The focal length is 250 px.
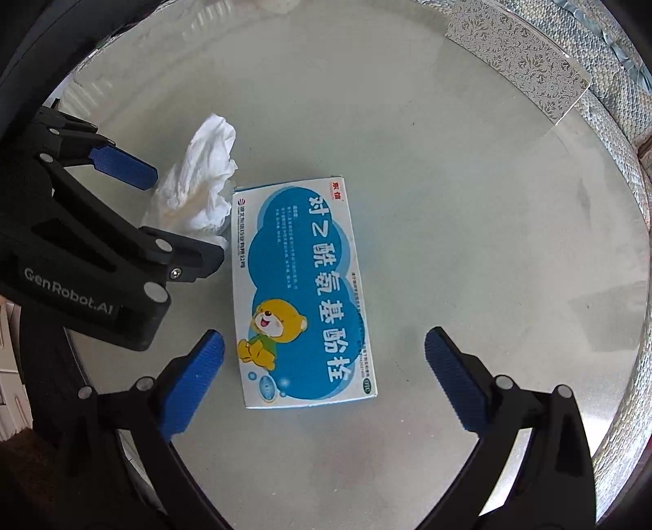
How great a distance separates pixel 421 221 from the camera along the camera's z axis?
0.460 ft

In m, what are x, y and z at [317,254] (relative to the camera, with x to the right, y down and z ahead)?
(-0.004, -0.003, 0.114)

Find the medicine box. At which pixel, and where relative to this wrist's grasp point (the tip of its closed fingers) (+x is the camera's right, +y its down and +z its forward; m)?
(301, 294), offset (-0.012, -0.022, -0.020)

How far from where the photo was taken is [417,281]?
5.20 inches

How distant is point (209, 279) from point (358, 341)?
0.293 ft

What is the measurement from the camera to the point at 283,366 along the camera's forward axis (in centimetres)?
10.1

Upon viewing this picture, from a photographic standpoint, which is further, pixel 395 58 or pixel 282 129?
pixel 395 58

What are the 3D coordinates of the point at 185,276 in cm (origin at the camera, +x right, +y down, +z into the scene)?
(-6.3, 0.7, 9.9)

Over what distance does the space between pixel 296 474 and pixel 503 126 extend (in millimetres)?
312

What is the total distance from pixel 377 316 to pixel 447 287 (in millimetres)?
44

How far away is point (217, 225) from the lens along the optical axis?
118 mm

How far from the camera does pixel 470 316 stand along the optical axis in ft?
0.41

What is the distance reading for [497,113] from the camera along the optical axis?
16.6 cm

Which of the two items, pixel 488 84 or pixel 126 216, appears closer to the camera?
pixel 126 216

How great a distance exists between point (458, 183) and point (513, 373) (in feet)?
0.43

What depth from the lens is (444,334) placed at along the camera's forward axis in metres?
0.10

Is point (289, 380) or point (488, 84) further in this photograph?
point (488, 84)

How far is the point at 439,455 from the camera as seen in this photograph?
106 millimetres
